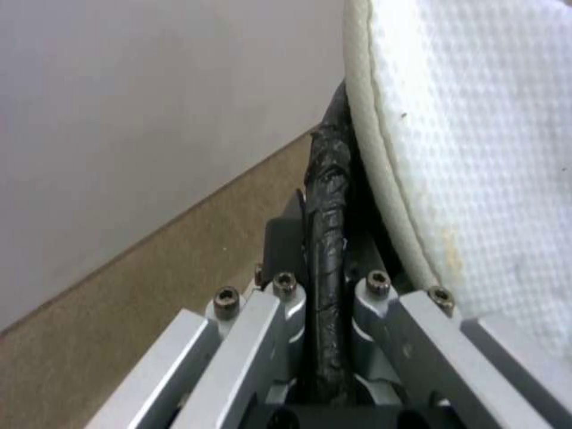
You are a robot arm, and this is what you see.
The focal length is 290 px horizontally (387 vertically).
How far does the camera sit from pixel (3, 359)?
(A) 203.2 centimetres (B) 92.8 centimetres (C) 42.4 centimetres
C
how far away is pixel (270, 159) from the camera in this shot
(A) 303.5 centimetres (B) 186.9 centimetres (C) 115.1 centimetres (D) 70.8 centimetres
D
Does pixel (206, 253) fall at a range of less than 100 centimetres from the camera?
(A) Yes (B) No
A
